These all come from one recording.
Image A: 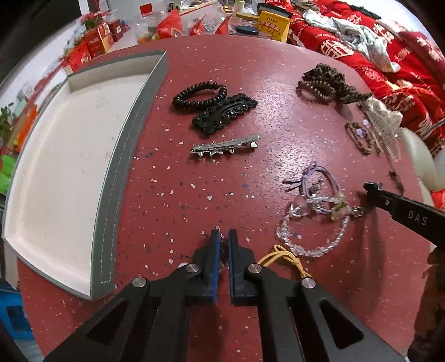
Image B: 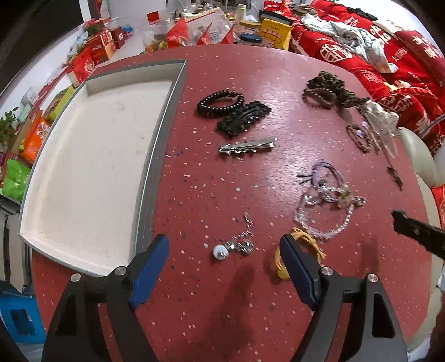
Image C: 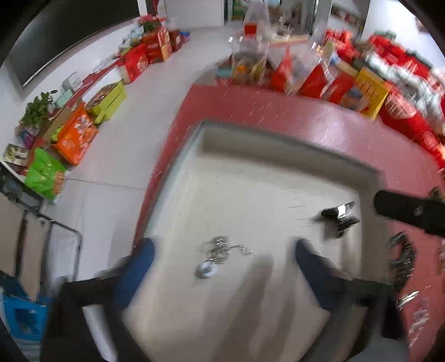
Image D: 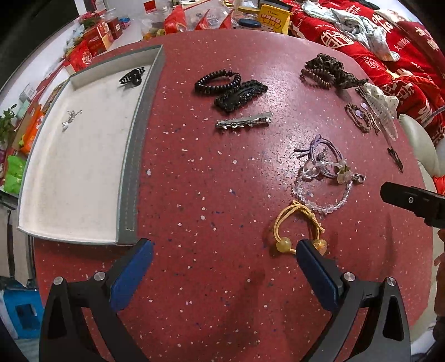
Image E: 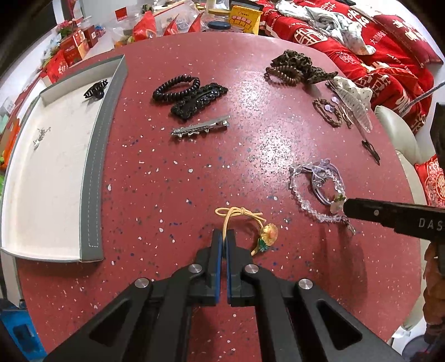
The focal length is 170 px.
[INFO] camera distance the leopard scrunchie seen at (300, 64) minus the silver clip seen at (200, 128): 4 centimeters.
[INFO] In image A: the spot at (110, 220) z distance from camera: 11 centimeters.
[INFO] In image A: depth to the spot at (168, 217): 13 centimeters.
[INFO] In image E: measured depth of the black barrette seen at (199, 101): 18 centimeters.
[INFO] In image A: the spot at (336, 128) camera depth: 19 centimeters.
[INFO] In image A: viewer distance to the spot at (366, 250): 14 centimeters.
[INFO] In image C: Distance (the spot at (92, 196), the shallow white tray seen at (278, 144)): 102 centimeters.
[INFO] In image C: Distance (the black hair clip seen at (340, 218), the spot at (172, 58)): 235 centimeters.
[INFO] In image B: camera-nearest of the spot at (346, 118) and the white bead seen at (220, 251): The white bead seen at (220, 251).
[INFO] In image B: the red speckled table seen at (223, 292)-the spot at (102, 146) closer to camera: The red speckled table seen at (223, 292).
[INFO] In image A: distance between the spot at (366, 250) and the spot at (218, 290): 17 centimeters.
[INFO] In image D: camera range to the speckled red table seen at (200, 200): 15 centimeters.
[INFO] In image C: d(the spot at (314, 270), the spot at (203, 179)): 12 centimeters.
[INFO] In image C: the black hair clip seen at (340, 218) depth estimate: 13 centimeters.
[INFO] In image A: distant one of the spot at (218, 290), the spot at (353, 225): The spot at (353, 225).
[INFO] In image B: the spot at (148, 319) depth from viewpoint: 11 centimeters.
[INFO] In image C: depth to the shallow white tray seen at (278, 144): 15 centimeters.
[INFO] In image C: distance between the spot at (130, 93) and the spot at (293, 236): 173 centimeters.
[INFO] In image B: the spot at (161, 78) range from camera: 22 centimeters.
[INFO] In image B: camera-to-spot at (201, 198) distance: 16 centimeters.
